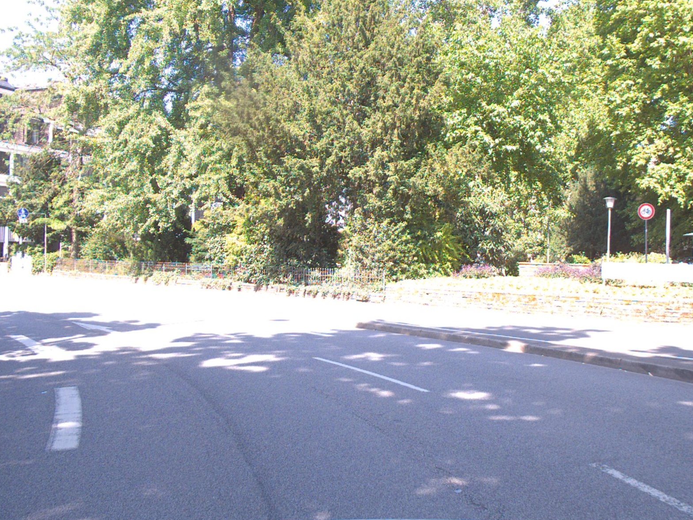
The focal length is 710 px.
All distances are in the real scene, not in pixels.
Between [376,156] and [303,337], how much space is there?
9.97 metres

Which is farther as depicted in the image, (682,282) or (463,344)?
(682,282)

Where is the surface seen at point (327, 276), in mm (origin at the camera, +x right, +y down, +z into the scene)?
(-678, 575, 25844)

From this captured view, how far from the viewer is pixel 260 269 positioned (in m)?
27.2

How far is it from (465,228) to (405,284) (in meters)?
5.34

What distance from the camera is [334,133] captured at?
900 inches

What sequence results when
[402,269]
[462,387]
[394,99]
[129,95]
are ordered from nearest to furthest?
[462,387]
[394,99]
[402,269]
[129,95]

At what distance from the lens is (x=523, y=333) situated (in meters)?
13.4

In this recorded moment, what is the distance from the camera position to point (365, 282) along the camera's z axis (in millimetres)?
23454

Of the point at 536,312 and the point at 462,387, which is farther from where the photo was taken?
the point at 536,312

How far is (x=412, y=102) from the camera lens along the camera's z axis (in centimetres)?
2291

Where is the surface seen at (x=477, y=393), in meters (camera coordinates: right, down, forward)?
(1.47, 1.42, 7.95)

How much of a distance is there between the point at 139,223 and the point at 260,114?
1261 cm

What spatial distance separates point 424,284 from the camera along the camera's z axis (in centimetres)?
2126

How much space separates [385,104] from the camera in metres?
22.2

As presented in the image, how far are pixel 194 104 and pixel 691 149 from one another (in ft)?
117

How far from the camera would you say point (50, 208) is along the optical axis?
45.1 metres

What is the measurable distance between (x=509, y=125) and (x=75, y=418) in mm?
24018

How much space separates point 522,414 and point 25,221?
42743 millimetres

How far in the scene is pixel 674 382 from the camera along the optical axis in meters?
8.65

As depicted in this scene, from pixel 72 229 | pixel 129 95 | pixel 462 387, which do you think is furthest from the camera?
pixel 72 229

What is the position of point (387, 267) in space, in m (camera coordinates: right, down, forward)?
(1.35, 0.24, 22.97)

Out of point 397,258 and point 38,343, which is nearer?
point 38,343
